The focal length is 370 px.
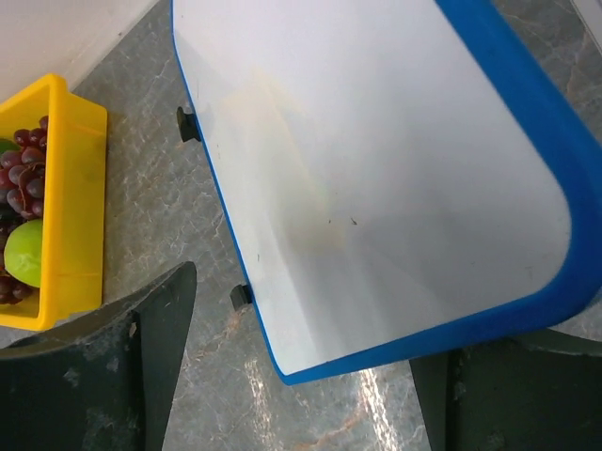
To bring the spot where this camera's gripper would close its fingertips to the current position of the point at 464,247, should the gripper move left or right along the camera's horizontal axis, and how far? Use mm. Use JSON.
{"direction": "right", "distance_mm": 40}

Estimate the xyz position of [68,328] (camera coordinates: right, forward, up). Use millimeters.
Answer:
(-54, 85, -24)

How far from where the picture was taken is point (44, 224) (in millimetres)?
333

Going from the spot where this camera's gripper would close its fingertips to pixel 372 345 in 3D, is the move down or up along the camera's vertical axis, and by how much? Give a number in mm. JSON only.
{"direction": "down", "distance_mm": 24}

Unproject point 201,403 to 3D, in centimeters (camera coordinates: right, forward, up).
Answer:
(-7.9, 29.7, -14.5)

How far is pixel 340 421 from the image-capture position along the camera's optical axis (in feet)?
0.76

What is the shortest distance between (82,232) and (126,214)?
0.04 metres

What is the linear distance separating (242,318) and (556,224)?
0.800ft

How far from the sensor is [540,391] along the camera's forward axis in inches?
2.41

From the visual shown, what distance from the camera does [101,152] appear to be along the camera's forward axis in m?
0.39

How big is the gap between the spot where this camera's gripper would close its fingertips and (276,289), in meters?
0.06

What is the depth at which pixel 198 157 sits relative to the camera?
32.2 cm

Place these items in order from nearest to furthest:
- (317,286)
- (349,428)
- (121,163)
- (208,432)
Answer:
(317,286)
(349,428)
(208,432)
(121,163)

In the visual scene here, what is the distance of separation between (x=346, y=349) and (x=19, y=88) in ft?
1.75

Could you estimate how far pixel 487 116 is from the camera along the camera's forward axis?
7.4 centimetres

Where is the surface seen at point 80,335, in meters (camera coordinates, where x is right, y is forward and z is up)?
(-0.047, 0.078, -0.024)

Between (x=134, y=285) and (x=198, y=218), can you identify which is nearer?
(x=198, y=218)

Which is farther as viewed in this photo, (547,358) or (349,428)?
(349,428)

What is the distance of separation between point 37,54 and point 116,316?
472 mm

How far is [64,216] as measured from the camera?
345 mm

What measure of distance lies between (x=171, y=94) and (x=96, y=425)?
330 mm

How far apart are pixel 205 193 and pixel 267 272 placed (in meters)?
0.13

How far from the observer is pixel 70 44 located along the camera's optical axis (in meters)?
0.42

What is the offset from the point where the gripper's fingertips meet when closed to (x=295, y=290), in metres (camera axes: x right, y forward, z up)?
(0.001, 0.031, -0.013)

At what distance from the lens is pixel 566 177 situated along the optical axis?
6.3 centimetres

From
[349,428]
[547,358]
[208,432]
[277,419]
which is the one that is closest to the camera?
[547,358]
